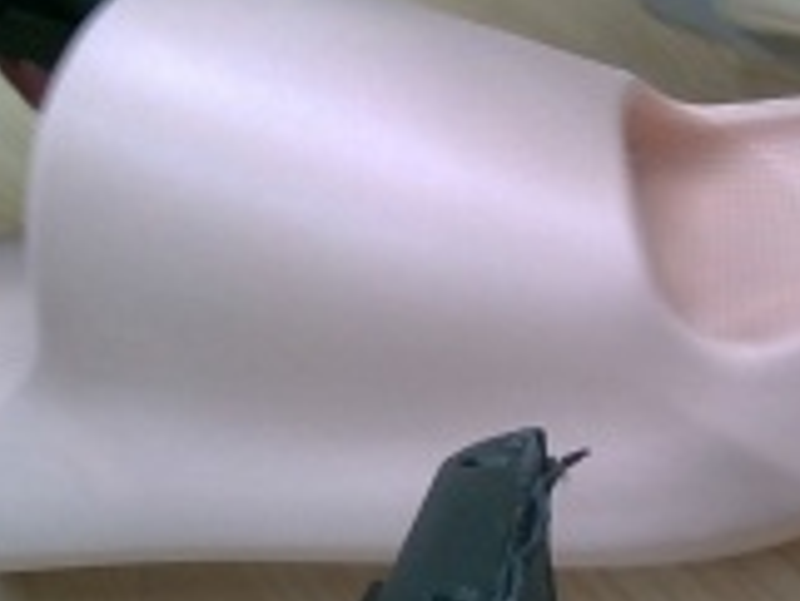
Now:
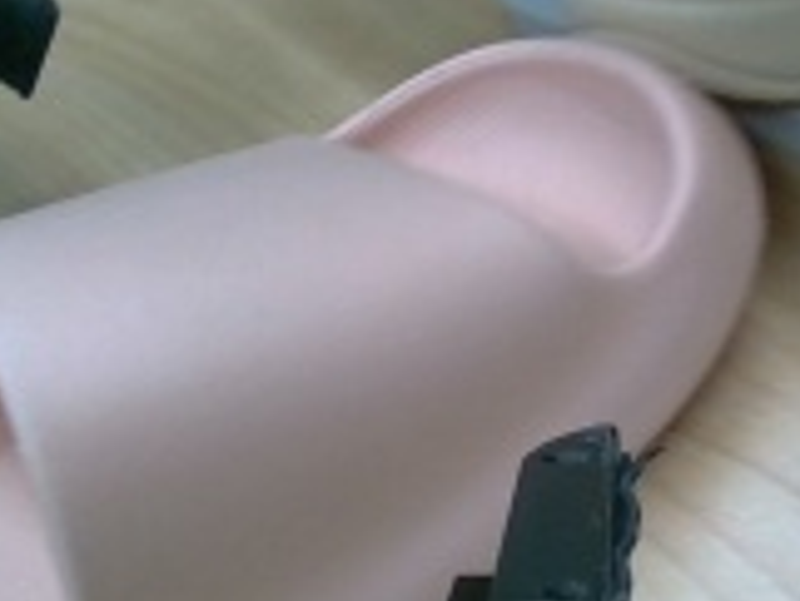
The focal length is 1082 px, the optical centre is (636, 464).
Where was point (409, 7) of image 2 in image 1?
out of view
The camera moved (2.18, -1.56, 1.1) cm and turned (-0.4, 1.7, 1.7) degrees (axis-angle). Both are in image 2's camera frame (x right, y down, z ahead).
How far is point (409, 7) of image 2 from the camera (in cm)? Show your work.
In image 1: out of view, so can't triangulate
Estimated depth ≈ 30.4 cm
